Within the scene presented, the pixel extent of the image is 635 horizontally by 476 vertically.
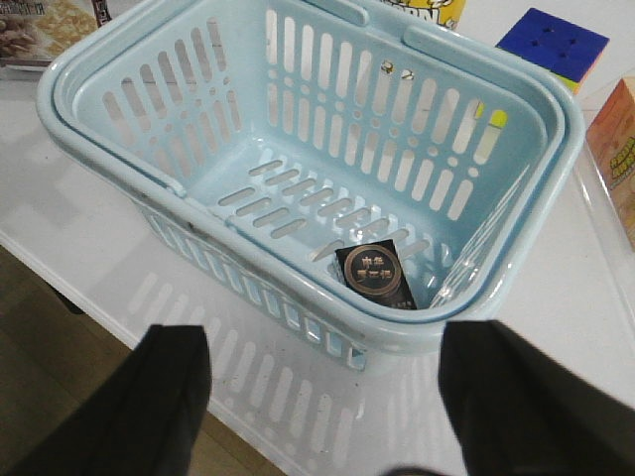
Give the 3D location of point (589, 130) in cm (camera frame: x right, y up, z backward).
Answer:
(29.7, 10.3, -53.1)

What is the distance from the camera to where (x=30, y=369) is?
115.8cm

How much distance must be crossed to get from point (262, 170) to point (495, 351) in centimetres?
42.5

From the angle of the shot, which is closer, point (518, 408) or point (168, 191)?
point (518, 408)

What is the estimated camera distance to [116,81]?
35.0cm

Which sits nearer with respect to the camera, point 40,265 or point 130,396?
point 130,396

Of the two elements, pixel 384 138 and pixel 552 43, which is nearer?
pixel 384 138

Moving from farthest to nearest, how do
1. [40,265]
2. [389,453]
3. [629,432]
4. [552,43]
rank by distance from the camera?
[552,43]
[40,265]
[389,453]
[629,432]

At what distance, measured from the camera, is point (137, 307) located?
16.95 inches

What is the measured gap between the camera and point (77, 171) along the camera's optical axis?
0.511 m

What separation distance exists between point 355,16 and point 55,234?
338mm

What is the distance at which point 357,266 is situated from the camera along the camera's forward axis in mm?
417

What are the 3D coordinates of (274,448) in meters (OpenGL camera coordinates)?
(-0.030, -0.168, -0.372)

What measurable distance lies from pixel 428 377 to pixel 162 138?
299 millimetres

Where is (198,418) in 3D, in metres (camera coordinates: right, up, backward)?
(-0.025, -0.041, -0.104)

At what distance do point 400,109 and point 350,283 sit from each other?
150 millimetres

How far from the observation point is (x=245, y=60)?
1.480ft

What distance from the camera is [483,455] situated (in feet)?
0.288

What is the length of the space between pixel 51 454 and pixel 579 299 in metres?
0.464

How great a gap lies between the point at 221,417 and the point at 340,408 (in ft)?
0.307

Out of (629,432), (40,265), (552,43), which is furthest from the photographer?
(552,43)

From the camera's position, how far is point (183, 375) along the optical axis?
9.2 cm

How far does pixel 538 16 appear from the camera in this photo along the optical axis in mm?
520
